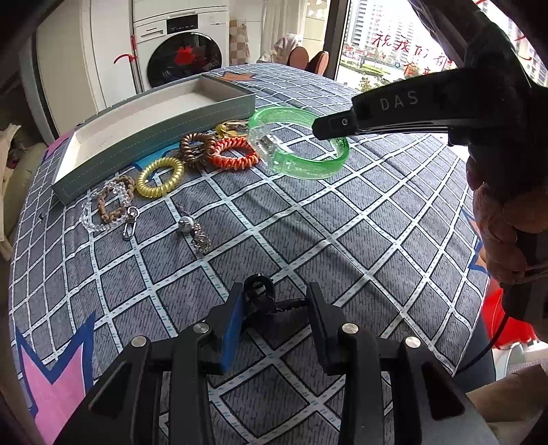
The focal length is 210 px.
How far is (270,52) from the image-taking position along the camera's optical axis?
2.969 ft

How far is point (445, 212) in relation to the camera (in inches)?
8.47

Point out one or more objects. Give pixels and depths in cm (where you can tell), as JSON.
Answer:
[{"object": "small silver charm", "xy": [186, 225], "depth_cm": 17.1}, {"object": "small black clip", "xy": [258, 291]}]

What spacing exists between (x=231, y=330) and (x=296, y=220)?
0.12 m

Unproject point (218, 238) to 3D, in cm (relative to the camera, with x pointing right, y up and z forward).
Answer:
(-4.8, -0.4, 17.2)

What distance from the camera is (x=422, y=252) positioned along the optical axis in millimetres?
178

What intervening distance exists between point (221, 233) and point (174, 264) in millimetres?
48

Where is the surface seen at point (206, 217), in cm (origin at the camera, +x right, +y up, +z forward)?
(-6.3, 1.5, 18.3)

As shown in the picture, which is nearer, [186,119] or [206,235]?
[206,235]

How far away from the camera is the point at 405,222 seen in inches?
7.76

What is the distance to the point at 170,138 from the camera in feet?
0.75

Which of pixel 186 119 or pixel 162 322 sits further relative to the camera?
pixel 186 119

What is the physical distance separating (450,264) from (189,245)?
263 mm

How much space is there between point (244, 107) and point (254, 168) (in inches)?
4.76

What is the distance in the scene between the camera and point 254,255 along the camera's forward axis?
16.6 cm

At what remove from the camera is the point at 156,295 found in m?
0.14

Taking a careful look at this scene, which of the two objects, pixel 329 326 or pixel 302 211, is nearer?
pixel 329 326

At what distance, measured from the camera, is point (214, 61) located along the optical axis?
3.357 feet
